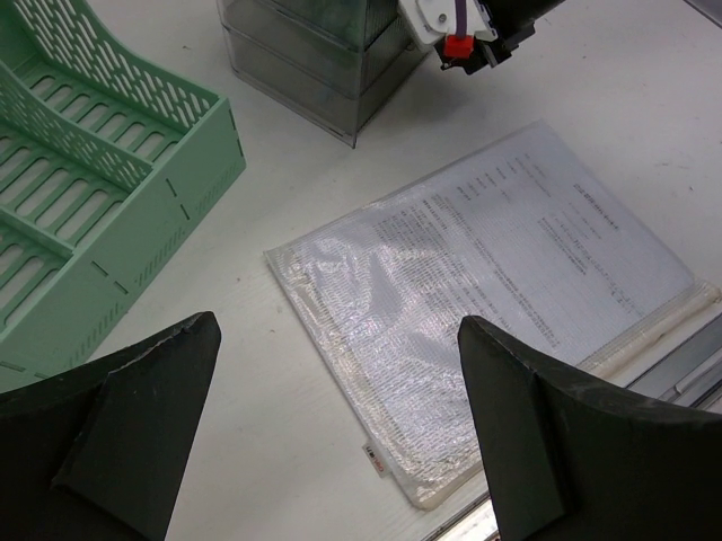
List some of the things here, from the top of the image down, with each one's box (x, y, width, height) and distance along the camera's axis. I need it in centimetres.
- green plastic basket: [0, 0, 245, 391]; 35.2 cm
- white paper document: [267, 124, 428, 384]; 40.9 cm

